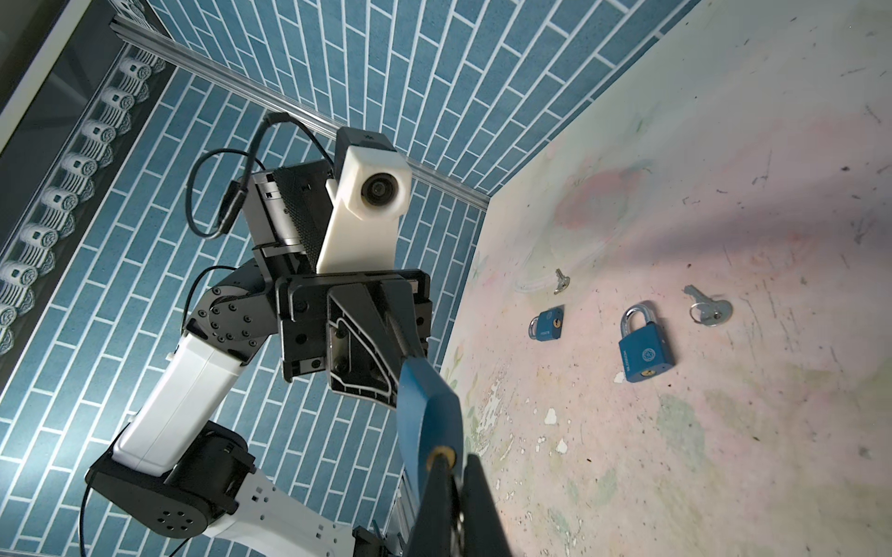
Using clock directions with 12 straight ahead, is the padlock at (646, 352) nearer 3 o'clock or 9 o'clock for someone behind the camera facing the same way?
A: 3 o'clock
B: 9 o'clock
A
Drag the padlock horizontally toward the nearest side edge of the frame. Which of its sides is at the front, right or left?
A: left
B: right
B
